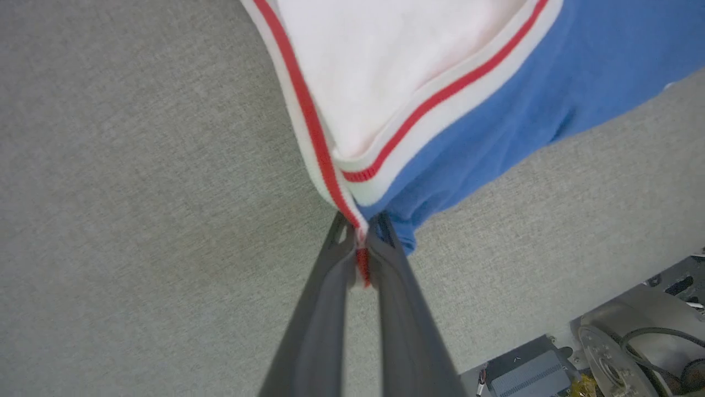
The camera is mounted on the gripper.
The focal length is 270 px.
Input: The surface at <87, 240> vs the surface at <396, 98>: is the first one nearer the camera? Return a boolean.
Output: False
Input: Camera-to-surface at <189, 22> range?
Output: 0.113 meters.
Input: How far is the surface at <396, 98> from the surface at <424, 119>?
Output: 0.013 meters.
